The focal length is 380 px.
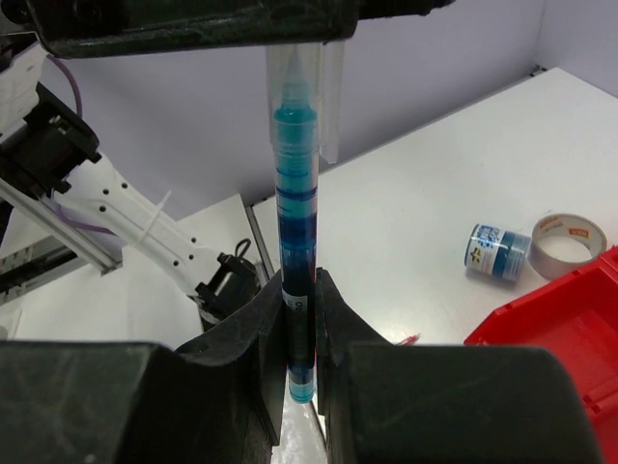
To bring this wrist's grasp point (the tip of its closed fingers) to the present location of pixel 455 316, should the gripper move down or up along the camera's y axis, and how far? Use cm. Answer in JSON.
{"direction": "down", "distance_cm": 10.1}

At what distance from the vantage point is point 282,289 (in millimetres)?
116

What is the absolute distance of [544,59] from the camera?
805mm

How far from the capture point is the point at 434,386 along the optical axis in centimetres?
3.1

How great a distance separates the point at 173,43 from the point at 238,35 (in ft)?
0.055

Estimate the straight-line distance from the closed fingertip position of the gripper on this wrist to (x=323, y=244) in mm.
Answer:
514

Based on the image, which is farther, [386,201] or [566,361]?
[386,201]

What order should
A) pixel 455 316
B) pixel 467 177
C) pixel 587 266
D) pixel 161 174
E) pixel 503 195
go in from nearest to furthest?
1. pixel 587 266
2. pixel 455 316
3. pixel 503 195
4. pixel 467 177
5. pixel 161 174

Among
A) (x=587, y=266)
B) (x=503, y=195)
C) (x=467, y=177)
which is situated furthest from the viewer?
(x=467, y=177)

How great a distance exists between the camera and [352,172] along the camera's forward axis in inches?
29.62

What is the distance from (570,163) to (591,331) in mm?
298

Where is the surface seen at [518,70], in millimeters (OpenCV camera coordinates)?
(443, -352, 829)

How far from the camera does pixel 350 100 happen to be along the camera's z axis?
73.9 centimetres

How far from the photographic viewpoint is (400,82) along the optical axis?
2.460 ft

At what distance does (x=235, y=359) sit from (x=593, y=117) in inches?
32.43

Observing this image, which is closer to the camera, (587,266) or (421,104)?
(587,266)

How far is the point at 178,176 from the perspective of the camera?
2.373 feet

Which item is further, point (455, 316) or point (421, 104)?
point (421, 104)

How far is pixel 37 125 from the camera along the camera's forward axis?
0.383 metres

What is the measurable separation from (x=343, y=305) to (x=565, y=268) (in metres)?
0.498

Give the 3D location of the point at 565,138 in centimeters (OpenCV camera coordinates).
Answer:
(43.6, -15.9, 65.9)

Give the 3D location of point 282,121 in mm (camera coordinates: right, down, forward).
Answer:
(-7, -22, 77)

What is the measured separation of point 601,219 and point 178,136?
0.692m

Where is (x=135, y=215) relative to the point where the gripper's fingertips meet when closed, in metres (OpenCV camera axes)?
(-0.204, -0.035, 0.286)

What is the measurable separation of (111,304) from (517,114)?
0.853 m

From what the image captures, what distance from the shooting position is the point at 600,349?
0.447 metres

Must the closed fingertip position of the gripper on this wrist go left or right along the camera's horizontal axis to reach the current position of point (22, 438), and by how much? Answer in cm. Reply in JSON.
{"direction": "left", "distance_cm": 1.7}
